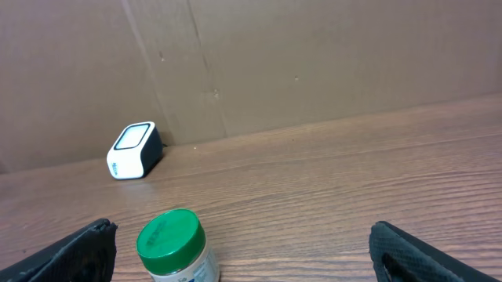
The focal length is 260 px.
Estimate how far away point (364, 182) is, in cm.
38.4
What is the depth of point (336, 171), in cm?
42.6
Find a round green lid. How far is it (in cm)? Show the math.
Position in the image: (171, 238)
Endpoints: (140, 257), (200, 227)
Span in pixels = sqrt((200 - 140)^2 + (257 - 227)^2) = 67 px
Real span ≈ 6.1 cm
Distance = focal length * real span / span in pixels = 260 * 6.1 / 67 = 23.7 cm
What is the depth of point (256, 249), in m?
0.319
